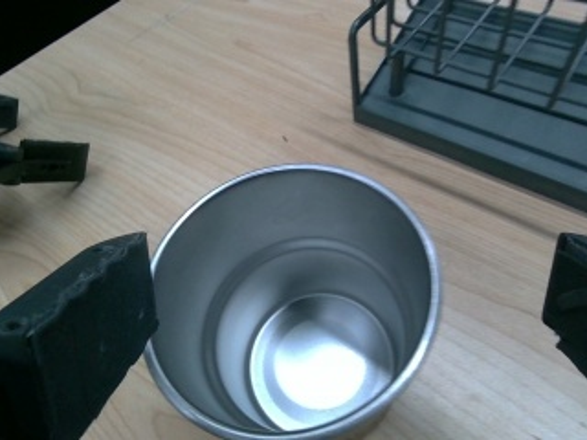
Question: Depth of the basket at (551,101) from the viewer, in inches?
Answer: 6.5 inches

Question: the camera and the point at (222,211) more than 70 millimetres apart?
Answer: yes

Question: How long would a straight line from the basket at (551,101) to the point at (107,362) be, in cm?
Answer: 18.8 centimetres

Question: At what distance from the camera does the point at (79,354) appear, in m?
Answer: 0.065 metres

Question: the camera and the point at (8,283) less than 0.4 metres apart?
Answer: yes

